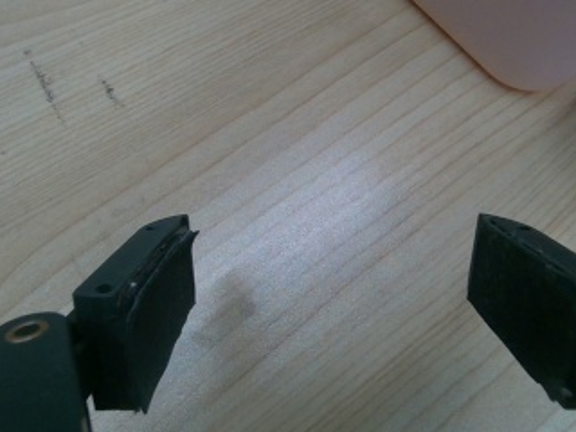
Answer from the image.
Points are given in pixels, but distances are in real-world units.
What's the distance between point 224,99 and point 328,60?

4.5 centimeters

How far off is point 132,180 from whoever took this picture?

14.2 centimeters

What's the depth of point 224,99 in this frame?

15.2 centimeters

